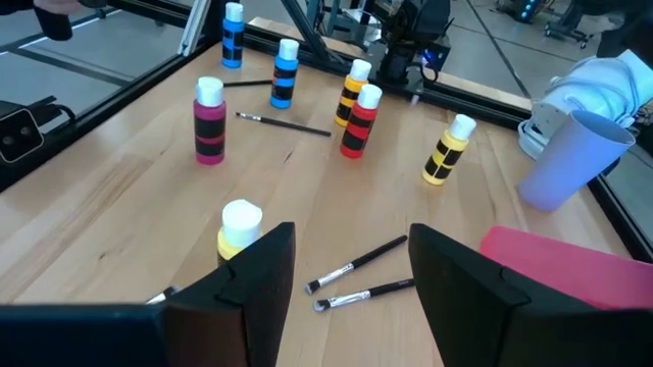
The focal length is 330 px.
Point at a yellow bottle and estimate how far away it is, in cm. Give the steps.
Location: (454, 141)
Edges: (429, 181), (468, 118)
Span in the image = √((468 - 429)² + (181 - 118)²) = 74 px
Physical span ≈ 9.8 cm
Distance from the camera = focal length × physical span / span in the image = 330 × 9.8 / 74 = 43.7 cm
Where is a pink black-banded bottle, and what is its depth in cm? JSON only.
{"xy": [209, 105], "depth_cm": 34.6}
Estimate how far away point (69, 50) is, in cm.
204.5
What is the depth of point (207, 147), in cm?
37.8
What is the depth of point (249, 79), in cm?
56.9
